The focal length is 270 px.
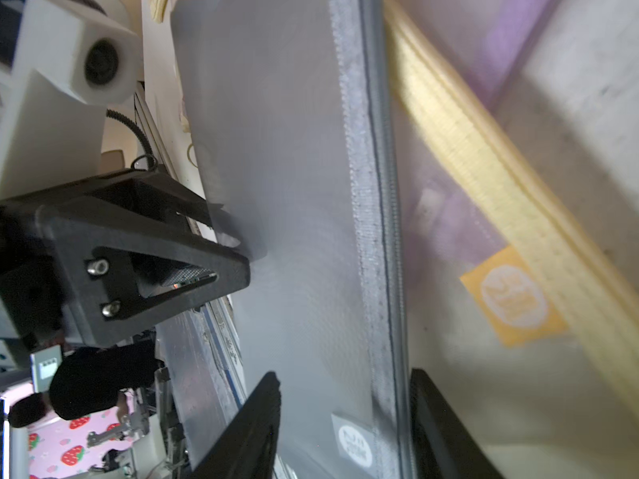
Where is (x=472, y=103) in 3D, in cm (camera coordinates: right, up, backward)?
(3.8, 3.1, -6.3)

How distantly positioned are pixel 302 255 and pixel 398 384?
63mm

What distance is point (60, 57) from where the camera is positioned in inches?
4.61

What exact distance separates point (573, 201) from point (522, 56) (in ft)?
0.109

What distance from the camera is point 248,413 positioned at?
0.076 m

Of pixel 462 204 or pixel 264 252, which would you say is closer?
pixel 462 204

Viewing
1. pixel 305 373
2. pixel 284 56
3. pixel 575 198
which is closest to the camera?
pixel 575 198

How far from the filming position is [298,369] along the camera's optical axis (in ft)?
0.513

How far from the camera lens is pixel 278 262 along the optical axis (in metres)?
0.146

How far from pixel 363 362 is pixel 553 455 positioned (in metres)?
0.063

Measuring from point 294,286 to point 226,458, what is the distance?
0.080 meters

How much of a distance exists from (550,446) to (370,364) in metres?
0.052

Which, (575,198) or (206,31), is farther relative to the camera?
(206,31)

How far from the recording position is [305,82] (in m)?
0.091

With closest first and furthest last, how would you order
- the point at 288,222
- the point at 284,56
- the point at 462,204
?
the point at 462,204 → the point at 284,56 → the point at 288,222

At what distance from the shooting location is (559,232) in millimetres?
56

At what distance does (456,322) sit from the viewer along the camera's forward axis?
0.277ft

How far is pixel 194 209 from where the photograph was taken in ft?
0.557

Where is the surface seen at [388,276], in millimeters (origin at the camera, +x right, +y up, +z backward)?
(22, -11, -84)

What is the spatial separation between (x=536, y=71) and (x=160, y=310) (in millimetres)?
176

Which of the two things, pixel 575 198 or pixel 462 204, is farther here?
pixel 462 204

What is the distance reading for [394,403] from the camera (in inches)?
3.32

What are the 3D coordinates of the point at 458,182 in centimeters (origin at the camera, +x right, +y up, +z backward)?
(3.7, 1.4, -6.9)
